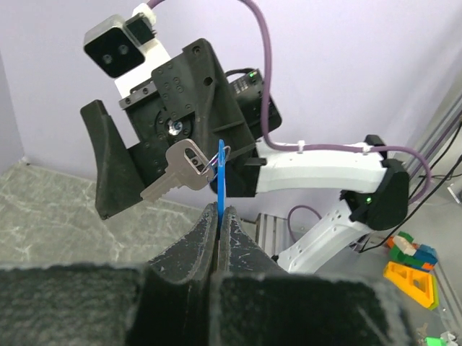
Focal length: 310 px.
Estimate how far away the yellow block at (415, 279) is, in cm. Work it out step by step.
Actual span: about 7.9 cm
Opposite edges: (405, 293), (422, 271)
Span in the image = sqrt((422 - 405)^2 + (293 - 271)^2) = 28 px
Depth = focal length * actual span / span in the image = 310 * 7.9 / 28 = 87.5 cm
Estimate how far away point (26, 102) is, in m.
0.795
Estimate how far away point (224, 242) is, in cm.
9.6
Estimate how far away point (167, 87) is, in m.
0.277
